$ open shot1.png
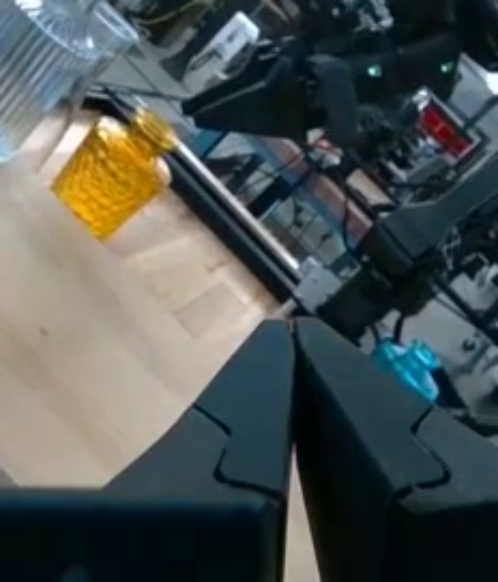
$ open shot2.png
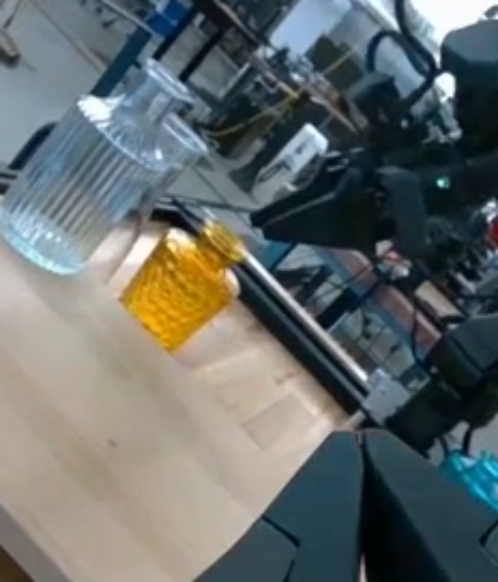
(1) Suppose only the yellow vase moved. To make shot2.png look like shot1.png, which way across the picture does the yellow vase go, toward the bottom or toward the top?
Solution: toward the top
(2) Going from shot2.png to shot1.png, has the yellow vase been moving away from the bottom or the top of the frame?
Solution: the bottom
